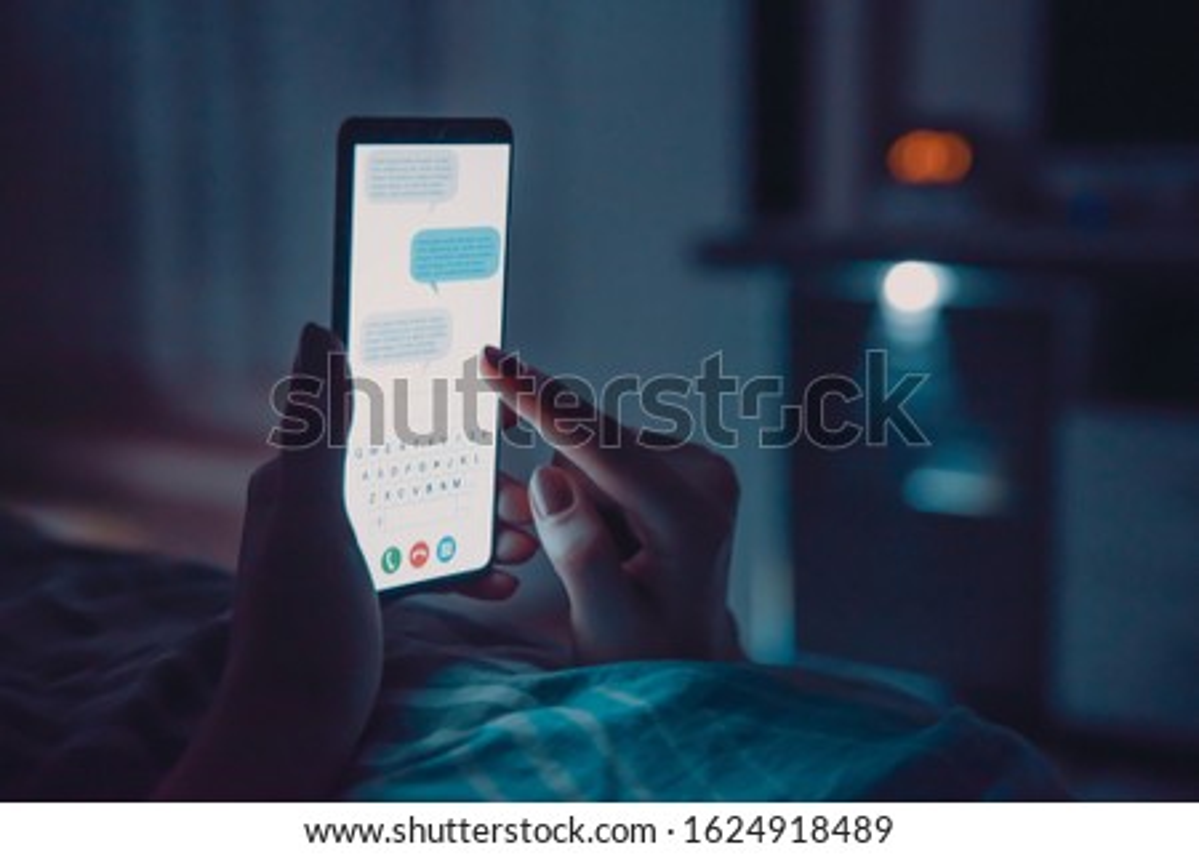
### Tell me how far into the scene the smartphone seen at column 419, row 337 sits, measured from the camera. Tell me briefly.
Roughly 82.4 centimetres.

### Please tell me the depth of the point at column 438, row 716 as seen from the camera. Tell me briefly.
73.9 centimetres or so.

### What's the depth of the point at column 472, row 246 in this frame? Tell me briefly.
Maybe 84.4 centimetres.

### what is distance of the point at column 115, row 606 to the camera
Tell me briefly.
Around 84.9 centimetres.

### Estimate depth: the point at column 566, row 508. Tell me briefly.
I'd say 82.1 centimetres.

